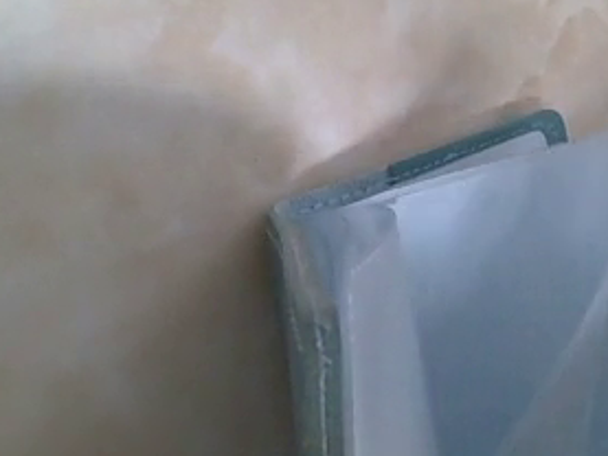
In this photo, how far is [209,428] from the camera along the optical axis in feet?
0.436

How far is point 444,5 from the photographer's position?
17.9cm

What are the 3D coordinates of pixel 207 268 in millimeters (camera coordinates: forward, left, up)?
(135, 15, -6)

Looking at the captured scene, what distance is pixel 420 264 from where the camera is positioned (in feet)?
0.517

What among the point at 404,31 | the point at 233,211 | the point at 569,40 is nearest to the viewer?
the point at 233,211

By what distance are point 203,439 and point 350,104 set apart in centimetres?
6.6

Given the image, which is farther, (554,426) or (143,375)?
(554,426)

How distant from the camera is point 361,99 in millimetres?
161

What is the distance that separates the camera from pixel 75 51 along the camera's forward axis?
0.123 meters

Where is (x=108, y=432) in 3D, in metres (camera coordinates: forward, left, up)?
(0.122, 0.028, -0.029)

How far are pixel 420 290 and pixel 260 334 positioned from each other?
33 millimetres

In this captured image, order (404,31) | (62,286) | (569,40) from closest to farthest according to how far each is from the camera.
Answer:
(62,286)
(404,31)
(569,40)

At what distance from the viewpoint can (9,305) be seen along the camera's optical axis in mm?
114

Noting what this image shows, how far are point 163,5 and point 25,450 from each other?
6.8 centimetres

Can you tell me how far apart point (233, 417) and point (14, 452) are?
3.6cm

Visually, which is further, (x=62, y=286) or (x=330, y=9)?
(x=330, y=9)

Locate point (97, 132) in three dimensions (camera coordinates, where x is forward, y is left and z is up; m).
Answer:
(0.124, 0.029, 0.013)

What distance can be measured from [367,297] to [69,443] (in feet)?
0.173

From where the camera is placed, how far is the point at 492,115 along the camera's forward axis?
0.615 feet

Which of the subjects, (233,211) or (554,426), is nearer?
(233,211)

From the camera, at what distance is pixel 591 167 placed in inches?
8.01

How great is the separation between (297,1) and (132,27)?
3.4cm

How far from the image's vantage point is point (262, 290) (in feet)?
0.466
